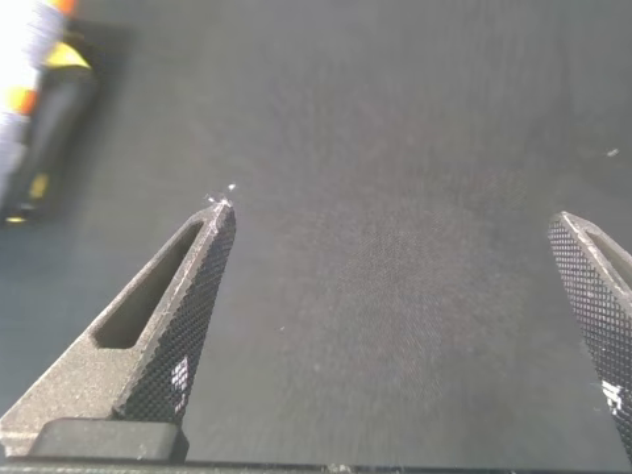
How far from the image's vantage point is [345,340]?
0.286 meters

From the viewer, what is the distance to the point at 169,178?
334 mm

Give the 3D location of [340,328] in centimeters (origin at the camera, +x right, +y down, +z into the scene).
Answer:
(1.7, 6.2, 28.7)

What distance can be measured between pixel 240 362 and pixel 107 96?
0.243 m

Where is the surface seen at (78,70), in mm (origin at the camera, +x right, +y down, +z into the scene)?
(-180, -127, 342)

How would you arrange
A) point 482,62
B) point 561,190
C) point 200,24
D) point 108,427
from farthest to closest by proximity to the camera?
point 200,24, point 482,62, point 561,190, point 108,427

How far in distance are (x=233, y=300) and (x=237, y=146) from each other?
0.112 meters

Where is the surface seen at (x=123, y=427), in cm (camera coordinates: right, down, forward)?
(-3.0, 3.0, 7.0)

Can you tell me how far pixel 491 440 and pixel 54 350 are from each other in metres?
0.323

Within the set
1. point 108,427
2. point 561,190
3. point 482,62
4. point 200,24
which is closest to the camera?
point 108,427

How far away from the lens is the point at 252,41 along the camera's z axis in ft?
1.095

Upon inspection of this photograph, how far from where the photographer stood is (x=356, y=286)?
28.7 cm

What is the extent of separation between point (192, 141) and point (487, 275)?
0.235 meters

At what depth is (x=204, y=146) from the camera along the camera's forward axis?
329mm

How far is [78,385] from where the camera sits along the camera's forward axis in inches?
3.05

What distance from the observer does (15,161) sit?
33.1 centimetres

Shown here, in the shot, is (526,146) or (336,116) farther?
(336,116)

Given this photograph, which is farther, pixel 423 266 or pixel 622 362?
pixel 423 266

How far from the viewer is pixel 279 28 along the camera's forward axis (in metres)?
0.329

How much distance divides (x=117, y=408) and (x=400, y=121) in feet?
0.869

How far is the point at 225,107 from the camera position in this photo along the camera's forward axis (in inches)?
12.96

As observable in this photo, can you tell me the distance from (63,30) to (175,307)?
33.5cm

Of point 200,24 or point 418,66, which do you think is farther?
point 200,24
